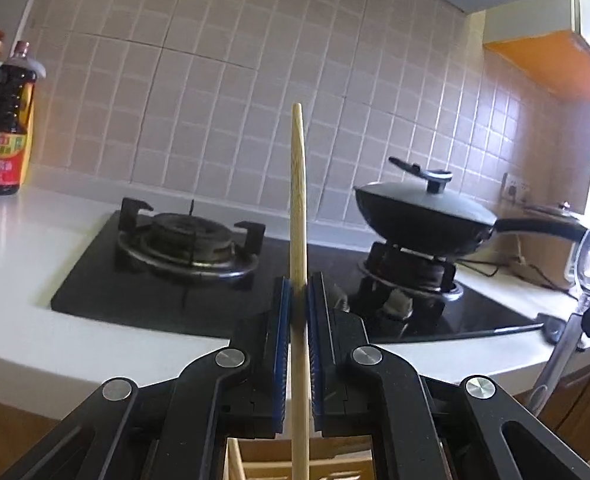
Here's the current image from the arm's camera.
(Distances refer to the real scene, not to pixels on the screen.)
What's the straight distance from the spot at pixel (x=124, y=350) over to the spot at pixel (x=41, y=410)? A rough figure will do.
roughly 0.09 meters
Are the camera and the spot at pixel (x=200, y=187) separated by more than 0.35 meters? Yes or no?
yes
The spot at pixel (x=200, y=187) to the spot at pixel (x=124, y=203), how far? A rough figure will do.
roughly 0.30 meters
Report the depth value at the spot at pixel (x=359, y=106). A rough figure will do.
roughly 0.85 meters
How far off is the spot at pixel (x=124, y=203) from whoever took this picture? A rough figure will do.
roughly 0.50 meters
